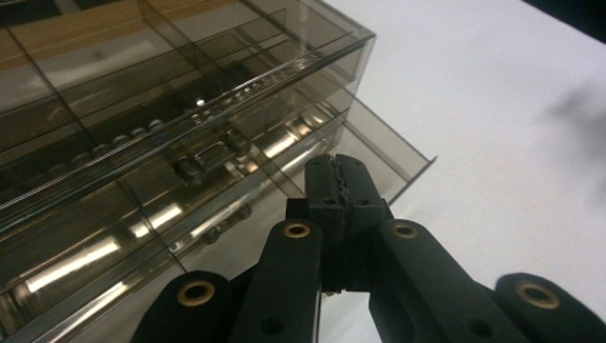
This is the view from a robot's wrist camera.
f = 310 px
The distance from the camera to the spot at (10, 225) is 9.6 cm.
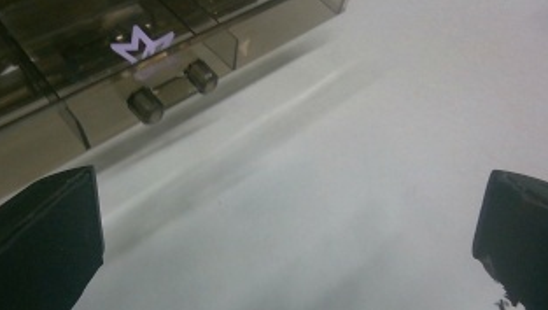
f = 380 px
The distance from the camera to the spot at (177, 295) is 14.5 cm.
